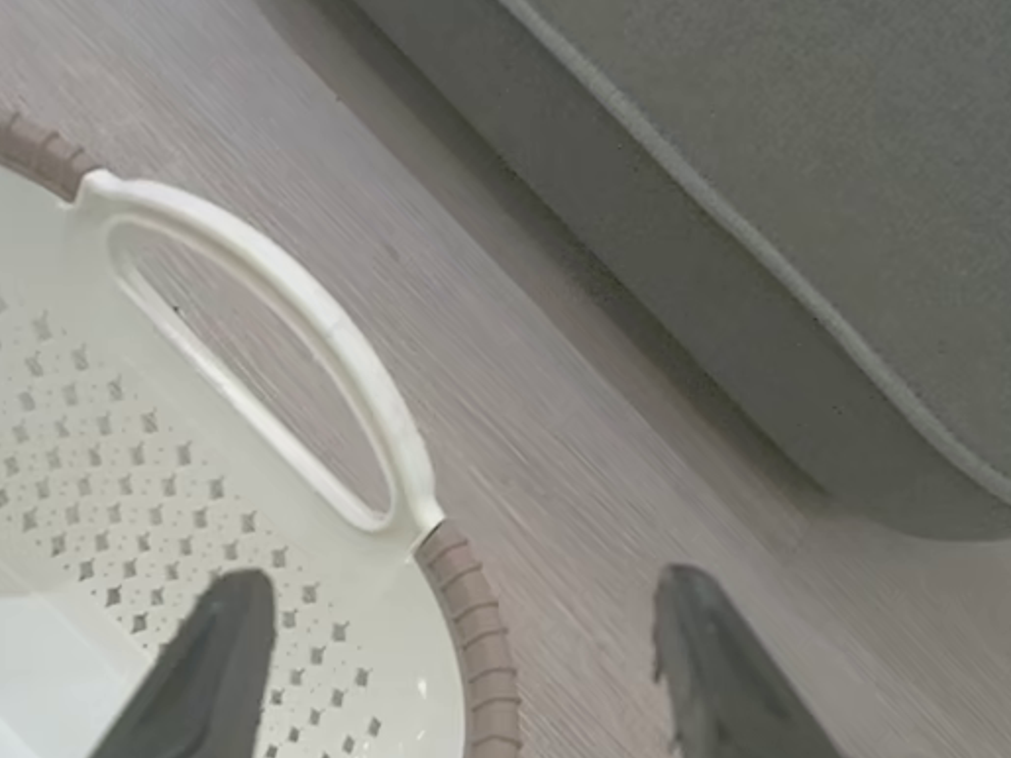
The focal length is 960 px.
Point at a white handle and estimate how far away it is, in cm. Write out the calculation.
Pixel: (118, 209)
Edge pixels: (108, 174), (440, 514)
Apparent size = sqrt((440 - 108)**2 + (514 - 174)**2) = 475 px
Actual size ~ 11.1 cm
Depth = focal length * actual size / apparent size = 960 * 11.1 / 475 = 22.4 cm
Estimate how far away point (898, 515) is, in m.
0.467
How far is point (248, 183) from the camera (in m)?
0.461
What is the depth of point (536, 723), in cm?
39.1
